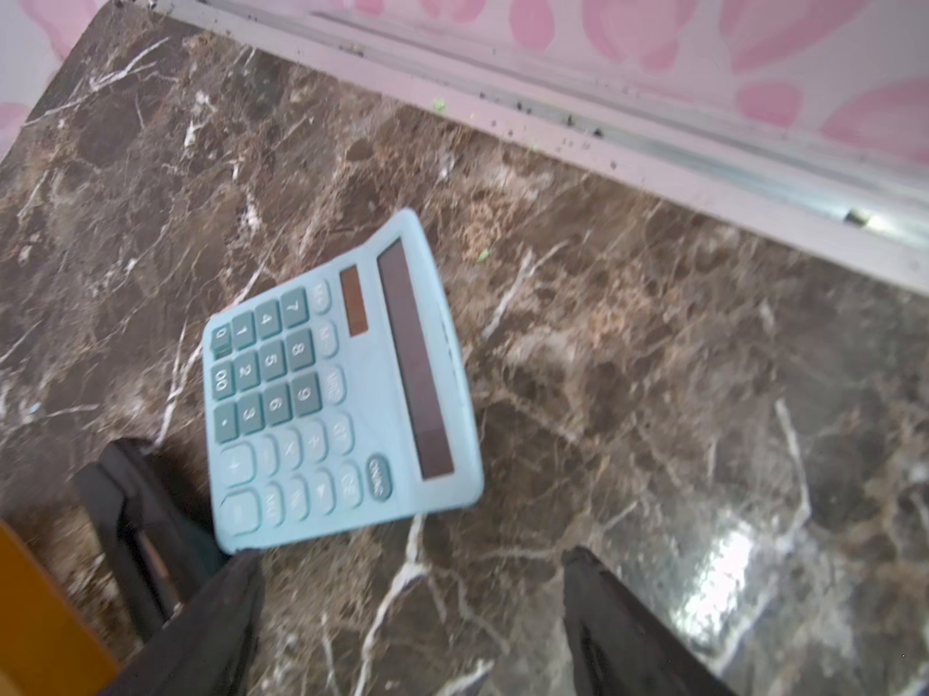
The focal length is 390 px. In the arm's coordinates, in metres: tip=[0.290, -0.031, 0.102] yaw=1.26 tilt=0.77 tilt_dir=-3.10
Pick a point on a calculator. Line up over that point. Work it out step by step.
Calculator: at (342, 443)
Where the gripper would land: (475, 519)
Offset right in the image ≈ -0.052 m
Offset up in the image ≈ 0.031 m
Image right, in the arm's axes = (cos(yaw), sin(yaw)) = (cos(1.26), sin(1.26)) = (0.306, 0.952)
Image up, in the arm's axes = (-sin(yaw), cos(yaw)) = (-0.952, 0.306)
Move = offset right · image right + offset up · image up = -0.052 · (0.306, 0.952) + 0.031 · (-0.952, 0.306) = (-0.045, -0.040) m
Target = tip + move = (0.290, -0.031) + (-0.045, -0.040) = (0.245, -0.071) m
Length of the move = √((-0.045)² + (-0.040)²) = 0.060 m
Lined up already (within 0.02 m)? 0.060 ≥ 0.02, so no
